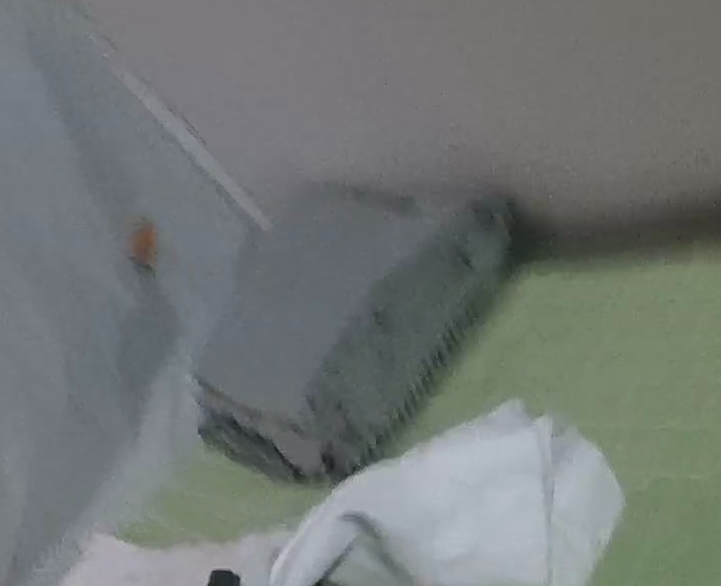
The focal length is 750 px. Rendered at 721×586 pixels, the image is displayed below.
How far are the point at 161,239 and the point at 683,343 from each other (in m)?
0.53

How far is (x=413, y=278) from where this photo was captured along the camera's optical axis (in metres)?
0.55

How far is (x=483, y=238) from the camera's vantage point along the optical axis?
1.835ft

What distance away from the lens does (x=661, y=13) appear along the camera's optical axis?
1.270ft

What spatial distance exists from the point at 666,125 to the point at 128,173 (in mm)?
525

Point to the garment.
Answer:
(469, 517)

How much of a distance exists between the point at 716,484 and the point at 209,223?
59.7cm

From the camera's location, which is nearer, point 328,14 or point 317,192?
point 328,14

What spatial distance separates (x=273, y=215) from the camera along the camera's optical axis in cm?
79.6

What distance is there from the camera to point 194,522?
0.64 meters

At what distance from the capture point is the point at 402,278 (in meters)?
0.56

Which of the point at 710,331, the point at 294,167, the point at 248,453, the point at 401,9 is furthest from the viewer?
the point at 294,167

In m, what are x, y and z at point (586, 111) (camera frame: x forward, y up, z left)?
(0.471, 0.121, -0.149)

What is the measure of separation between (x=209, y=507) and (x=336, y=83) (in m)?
0.38

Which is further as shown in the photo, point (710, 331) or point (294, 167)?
point (294, 167)

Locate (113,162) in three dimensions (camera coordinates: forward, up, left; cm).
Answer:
(73.5, 13.8, 24.8)

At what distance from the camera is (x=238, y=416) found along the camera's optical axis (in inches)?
23.15

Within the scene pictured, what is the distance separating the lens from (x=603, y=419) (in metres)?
0.42
